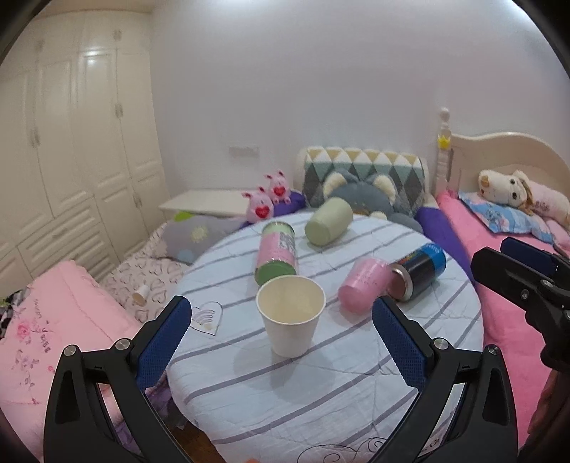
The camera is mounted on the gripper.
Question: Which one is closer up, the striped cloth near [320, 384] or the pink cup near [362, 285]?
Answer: The striped cloth.

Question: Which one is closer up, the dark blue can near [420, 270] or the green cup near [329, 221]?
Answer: The dark blue can.

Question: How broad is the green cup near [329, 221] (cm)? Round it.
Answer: Approximately 8 cm.

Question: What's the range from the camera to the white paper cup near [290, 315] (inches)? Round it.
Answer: Approximately 10 in.

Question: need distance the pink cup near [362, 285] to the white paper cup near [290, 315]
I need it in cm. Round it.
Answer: Approximately 10 cm.

